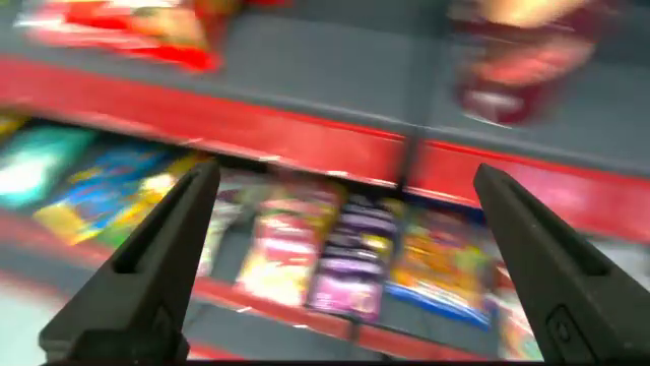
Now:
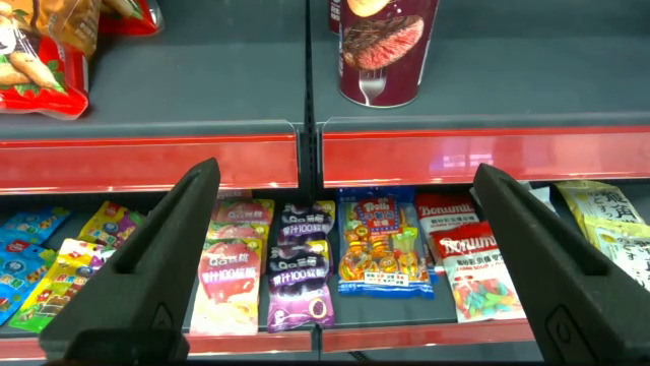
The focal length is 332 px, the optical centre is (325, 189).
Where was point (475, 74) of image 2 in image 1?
[614, 109]
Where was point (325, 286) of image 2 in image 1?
[377, 283]
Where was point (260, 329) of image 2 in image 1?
[304, 305]
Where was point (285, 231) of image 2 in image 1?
[351, 219]
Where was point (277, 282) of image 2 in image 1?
[330, 265]
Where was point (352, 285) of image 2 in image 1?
[404, 290]
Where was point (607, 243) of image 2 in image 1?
out of view
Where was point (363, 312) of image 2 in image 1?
[406, 320]
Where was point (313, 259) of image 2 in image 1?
[372, 254]
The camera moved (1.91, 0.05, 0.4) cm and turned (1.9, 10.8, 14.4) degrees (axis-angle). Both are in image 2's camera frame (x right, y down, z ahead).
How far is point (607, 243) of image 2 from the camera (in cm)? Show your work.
Match in image 1: out of view, so can't triangulate
Estimated depth ≈ 62.1 cm
